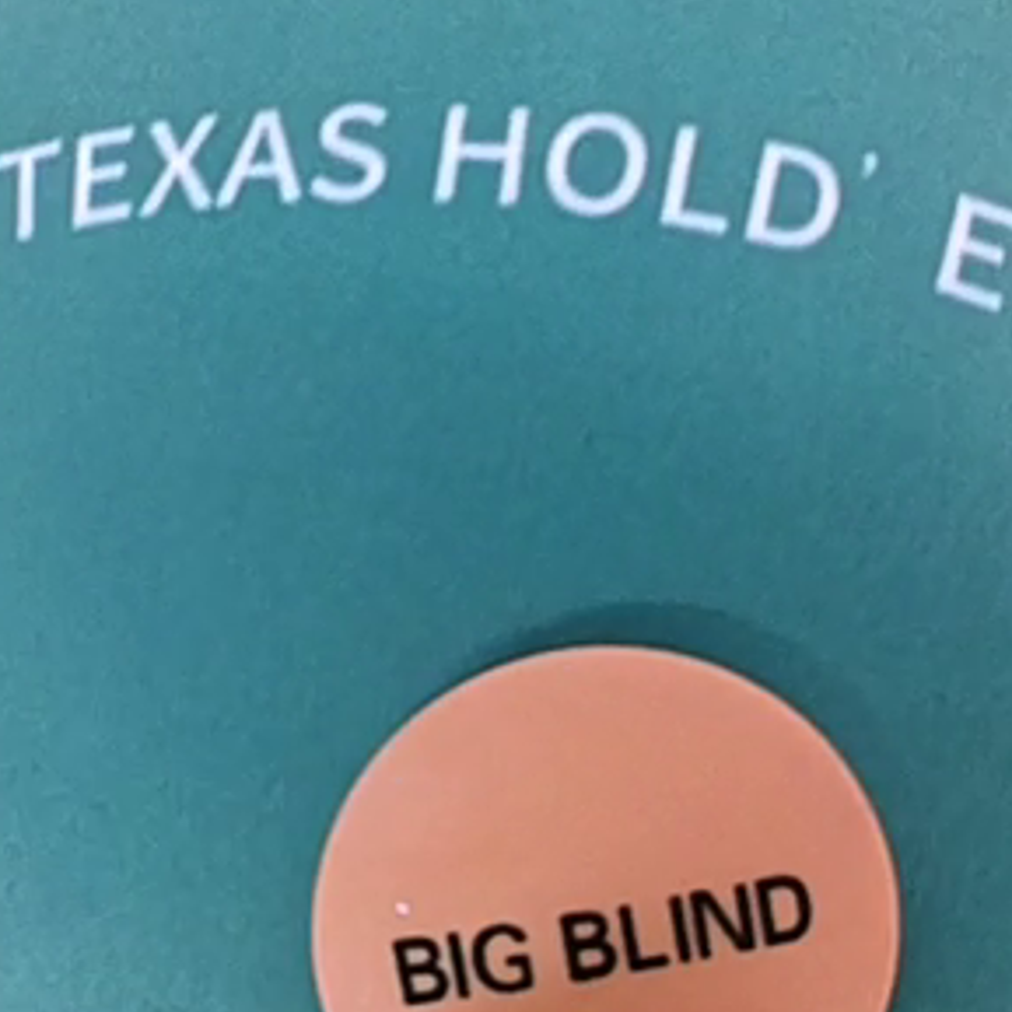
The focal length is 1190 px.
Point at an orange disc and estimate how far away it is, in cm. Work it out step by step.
Position in the image: (607, 887)
Opposite edges: (316, 929), (898, 929)
Apparent span = 898 − 316 = 582 px
Physical span ≈ 4.8 cm
Depth = focal length × physical span ÷ apparent span = 1190 × 4.8 ÷ 582 = 9.8 cm
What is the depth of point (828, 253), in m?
0.106
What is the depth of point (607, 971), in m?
0.091
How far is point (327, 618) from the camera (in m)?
0.103
